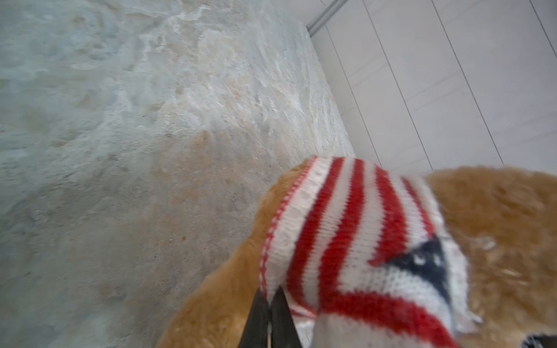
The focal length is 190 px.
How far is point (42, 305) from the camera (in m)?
0.13
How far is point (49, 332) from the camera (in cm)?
12.5
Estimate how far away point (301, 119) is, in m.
0.46
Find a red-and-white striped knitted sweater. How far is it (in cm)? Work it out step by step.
Position in the image: (362, 256)
Opposite edges: (262, 251), (461, 253)
Apparent size = √((461 − 262)² + (253 − 251)²) = 199 px
Actual size ≈ 7.8 cm
Depth = focal length × actual size / apparent size = 190 × 7.8 / 199 = 7.4 cm
